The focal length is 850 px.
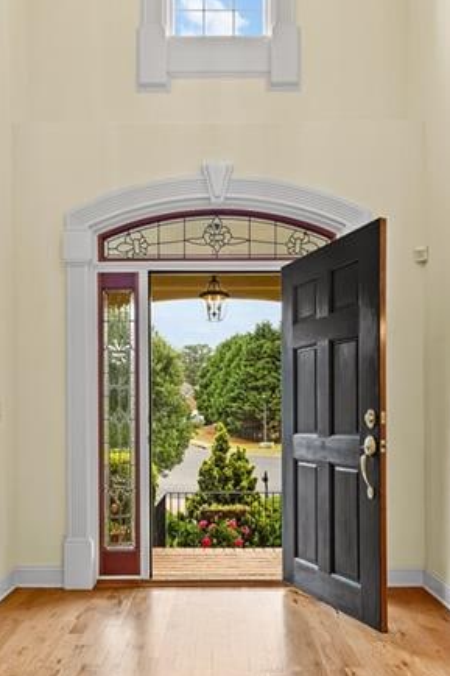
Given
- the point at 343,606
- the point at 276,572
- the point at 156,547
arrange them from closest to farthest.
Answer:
the point at 343,606 → the point at 276,572 → the point at 156,547

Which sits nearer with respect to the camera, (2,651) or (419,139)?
(2,651)

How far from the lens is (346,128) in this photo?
623cm

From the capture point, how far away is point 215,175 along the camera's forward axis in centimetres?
615

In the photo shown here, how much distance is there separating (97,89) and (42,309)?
1651mm

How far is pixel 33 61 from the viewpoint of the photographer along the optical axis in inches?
251

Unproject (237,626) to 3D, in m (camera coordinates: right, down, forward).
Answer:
(0.07, 1.69, 4.80)

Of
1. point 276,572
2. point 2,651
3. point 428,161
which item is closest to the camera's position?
point 2,651

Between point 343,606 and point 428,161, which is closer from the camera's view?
point 343,606

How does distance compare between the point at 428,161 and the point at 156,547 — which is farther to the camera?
the point at 156,547

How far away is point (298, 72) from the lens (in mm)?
6325

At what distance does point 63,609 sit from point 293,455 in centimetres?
188

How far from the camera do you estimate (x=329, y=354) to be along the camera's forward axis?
17.8ft

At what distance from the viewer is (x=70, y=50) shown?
6393mm

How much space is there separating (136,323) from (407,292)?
1.96 m

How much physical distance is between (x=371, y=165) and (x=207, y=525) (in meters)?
5.70

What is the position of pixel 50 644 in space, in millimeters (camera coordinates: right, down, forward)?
(-939, 1644, 4410)

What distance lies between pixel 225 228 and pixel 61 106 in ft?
4.83

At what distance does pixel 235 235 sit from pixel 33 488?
2.35m

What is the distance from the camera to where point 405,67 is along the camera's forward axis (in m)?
6.36

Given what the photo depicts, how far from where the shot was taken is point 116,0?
6.44m

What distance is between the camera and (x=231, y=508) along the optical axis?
10.6 m

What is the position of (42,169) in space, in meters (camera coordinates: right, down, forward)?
(-1.31, -1.20, 6.22)
